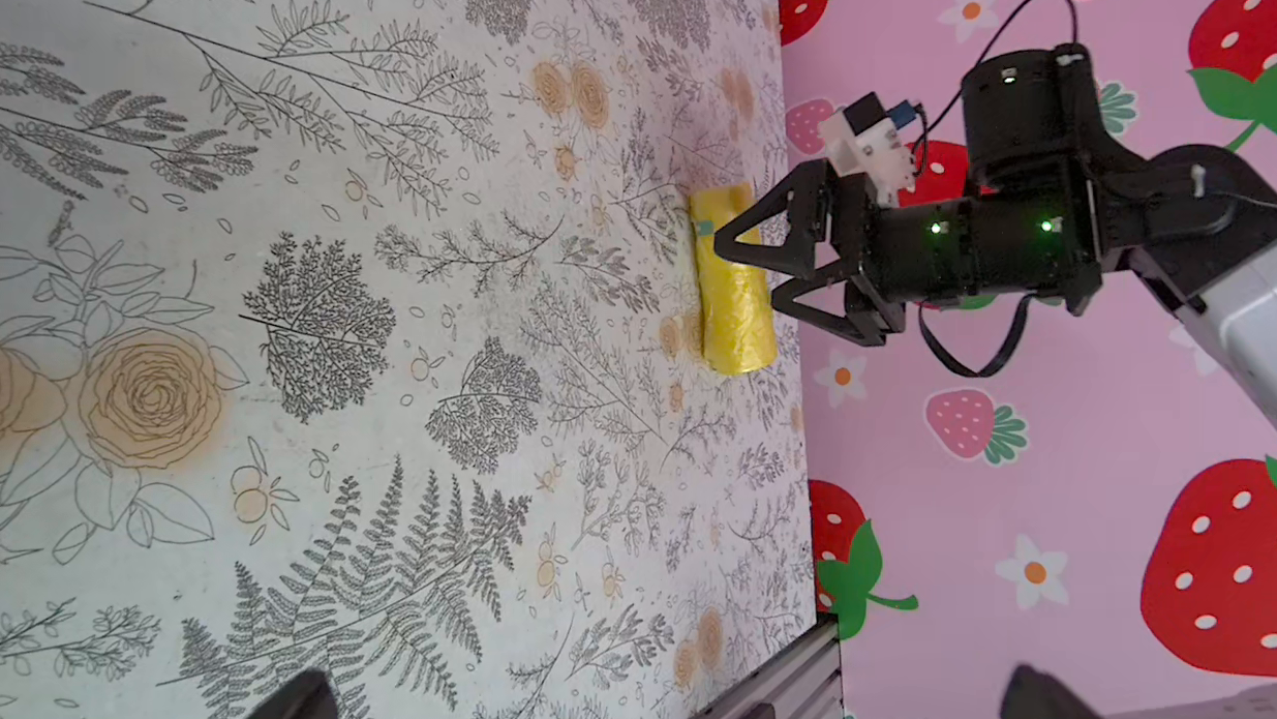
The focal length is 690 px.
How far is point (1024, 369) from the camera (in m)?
0.679
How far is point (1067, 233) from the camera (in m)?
0.368
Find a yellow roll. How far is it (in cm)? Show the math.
Location: (740, 336)
Endpoints: (717, 188), (743, 372)
Apparent span = √((743 - 717)² + (372 - 188)²) = 186 px
True span ≈ 13.3 cm
Depth = focal length · true span / apparent span = 690 · 13.3 / 186 = 49.3 cm
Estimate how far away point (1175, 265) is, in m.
0.340
